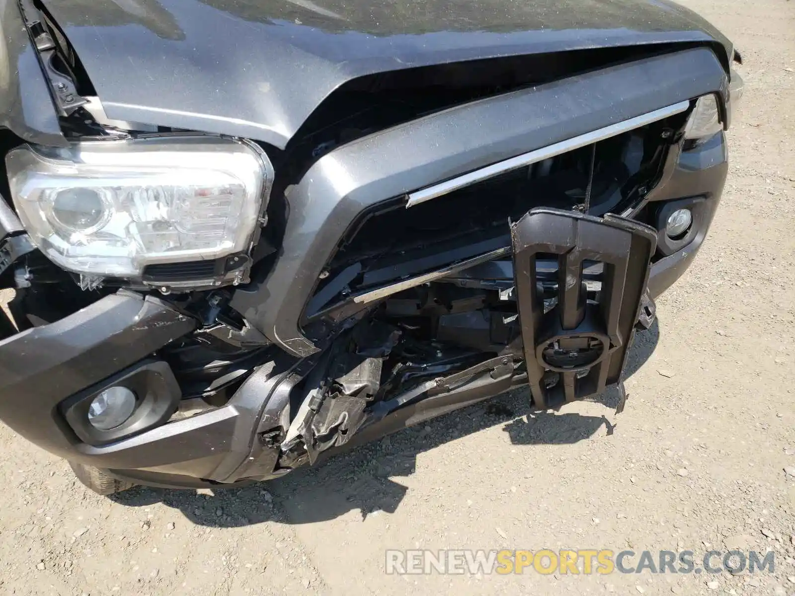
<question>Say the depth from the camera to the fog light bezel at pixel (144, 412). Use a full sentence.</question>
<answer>Seen from the camera, the fog light bezel at pixel (144, 412) lies at a depth of 1.53 meters.</answer>
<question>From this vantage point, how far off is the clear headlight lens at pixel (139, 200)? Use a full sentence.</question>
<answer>The photo places the clear headlight lens at pixel (139, 200) at a depth of 1.31 meters.</answer>
